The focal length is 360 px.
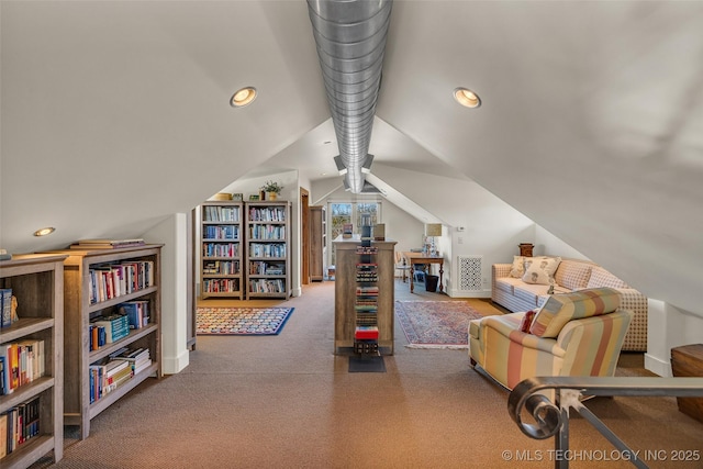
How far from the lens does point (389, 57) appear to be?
2266 millimetres

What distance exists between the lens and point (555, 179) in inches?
94.1

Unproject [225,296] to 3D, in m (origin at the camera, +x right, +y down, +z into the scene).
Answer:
(-2.33, 1.14, 6.61)

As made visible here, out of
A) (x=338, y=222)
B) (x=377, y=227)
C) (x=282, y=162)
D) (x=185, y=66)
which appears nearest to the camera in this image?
(x=185, y=66)

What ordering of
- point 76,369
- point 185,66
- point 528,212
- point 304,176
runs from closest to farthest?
point 185,66 < point 76,369 < point 528,212 < point 304,176

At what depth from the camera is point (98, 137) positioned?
1.68 m

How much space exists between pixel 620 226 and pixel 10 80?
324 cm

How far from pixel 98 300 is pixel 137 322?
51 cm

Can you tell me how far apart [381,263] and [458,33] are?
8.61 ft

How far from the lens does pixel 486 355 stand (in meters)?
3.16

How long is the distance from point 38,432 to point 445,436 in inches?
97.0

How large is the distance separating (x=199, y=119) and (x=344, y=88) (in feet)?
2.84

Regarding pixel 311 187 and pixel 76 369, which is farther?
pixel 311 187

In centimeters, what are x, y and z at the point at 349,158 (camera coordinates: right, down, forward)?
(-2, -94, 444)

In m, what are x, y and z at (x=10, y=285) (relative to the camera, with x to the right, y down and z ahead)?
(-2.05, 0.30, 2.14)

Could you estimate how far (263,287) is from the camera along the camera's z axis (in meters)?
6.63

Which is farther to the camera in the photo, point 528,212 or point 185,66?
point 528,212

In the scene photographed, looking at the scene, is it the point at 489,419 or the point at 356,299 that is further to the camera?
the point at 356,299

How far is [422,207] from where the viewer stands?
657cm

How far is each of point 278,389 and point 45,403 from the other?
1520mm

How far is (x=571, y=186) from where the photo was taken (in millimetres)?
2324

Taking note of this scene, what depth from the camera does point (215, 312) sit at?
5.59 meters

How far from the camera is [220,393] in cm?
293
